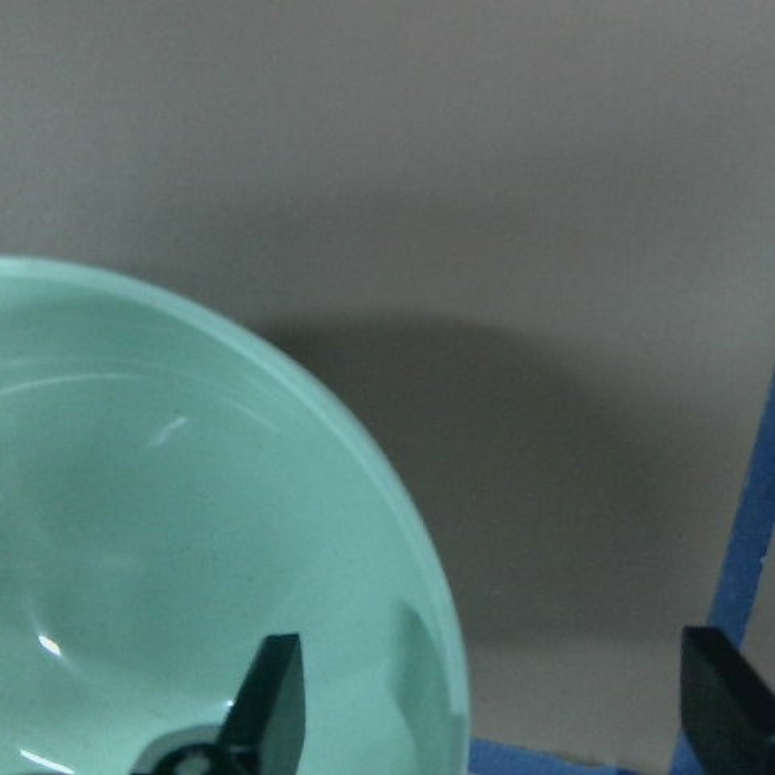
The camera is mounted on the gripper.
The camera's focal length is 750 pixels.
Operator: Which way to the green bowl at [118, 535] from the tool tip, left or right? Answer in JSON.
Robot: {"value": "left"}
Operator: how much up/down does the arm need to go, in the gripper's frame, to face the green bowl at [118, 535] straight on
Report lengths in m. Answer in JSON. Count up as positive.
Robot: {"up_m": 0.018}
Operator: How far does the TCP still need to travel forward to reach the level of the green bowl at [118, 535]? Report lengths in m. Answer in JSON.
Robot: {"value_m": 0.030}
